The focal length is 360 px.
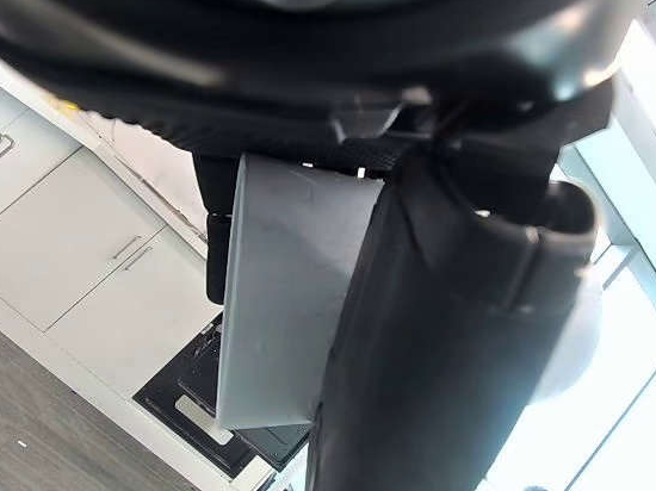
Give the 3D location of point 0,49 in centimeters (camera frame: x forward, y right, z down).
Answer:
(4.7, -4.2, -2.5)

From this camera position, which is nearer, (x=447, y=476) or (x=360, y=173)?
(x=447, y=476)

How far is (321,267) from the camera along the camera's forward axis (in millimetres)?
89

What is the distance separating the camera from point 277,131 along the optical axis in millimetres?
55

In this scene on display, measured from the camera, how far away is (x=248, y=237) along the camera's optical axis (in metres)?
0.087

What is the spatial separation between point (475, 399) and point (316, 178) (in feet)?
0.209

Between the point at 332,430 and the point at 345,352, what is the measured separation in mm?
16

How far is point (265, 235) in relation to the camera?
3.46 inches

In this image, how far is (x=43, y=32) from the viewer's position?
42mm

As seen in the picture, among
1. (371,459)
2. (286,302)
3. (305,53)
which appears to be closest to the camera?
(305,53)

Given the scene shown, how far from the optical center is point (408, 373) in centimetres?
5.7

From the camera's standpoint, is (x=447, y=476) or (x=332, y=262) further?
(x=332, y=262)

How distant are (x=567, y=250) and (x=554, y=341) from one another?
0.015 meters

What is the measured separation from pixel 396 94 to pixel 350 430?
57 mm

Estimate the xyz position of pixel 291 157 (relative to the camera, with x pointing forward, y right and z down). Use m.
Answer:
(0.096, -0.010, -0.023)

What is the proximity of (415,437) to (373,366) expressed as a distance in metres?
0.014

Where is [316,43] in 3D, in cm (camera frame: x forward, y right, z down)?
(4.2, -0.1, -2.3)

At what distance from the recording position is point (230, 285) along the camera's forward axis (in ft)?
0.296

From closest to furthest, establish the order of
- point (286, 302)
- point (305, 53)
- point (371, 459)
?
point (305, 53) < point (371, 459) < point (286, 302)

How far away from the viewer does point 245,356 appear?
9.1 centimetres

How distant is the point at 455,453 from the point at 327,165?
0.239 feet

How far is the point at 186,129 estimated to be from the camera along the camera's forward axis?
63 mm

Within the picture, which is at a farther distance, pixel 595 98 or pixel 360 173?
pixel 360 173
